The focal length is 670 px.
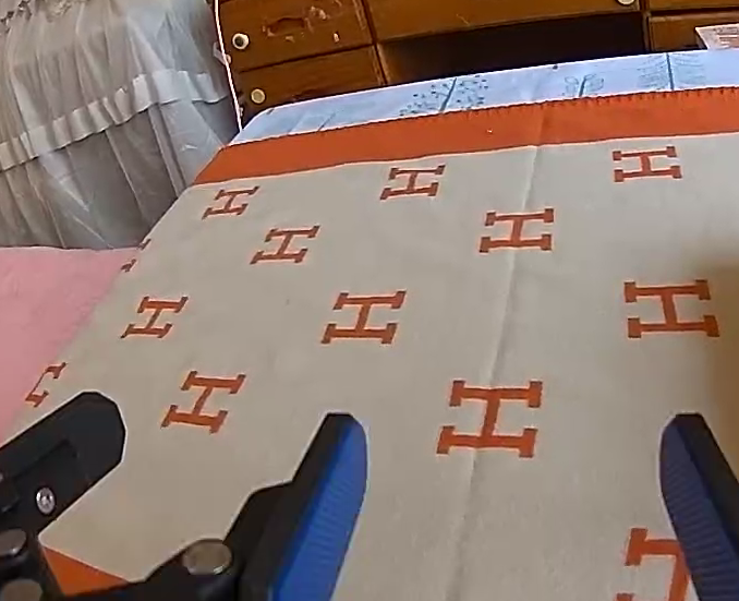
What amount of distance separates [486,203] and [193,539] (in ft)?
0.929

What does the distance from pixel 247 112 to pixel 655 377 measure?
1.243 meters

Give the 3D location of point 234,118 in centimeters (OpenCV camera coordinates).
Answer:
(-31.9, -40.6, 147.1)

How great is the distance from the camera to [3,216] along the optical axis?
1726 mm

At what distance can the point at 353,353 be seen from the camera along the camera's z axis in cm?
37.1

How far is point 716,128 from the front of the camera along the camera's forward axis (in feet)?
1.403

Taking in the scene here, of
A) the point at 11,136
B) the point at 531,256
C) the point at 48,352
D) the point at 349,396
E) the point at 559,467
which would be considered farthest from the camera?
the point at 11,136

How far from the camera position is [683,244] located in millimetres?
347

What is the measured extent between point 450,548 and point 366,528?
40mm

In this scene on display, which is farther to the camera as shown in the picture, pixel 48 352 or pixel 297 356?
pixel 48 352

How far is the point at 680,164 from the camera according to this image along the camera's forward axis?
407 millimetres

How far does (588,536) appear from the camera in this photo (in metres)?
0.240

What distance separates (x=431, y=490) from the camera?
0.284 metres

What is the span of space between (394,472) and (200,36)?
1306mm

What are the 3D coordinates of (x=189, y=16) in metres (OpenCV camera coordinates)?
(-0.419, -0.600, 1.333)

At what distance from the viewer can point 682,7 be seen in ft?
3.026

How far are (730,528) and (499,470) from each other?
20.4cm

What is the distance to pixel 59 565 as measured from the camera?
1.039ft

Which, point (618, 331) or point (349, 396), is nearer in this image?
point (618, 331)

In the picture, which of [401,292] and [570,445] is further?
[401,292]

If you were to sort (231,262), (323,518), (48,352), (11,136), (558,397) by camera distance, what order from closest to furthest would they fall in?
(323,518)
(558,397)
(231,262)
(48,352)
(11,136)

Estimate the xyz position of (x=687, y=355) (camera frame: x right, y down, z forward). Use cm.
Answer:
(14.8, 2.8, 28.9)

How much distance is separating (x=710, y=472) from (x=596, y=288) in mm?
263
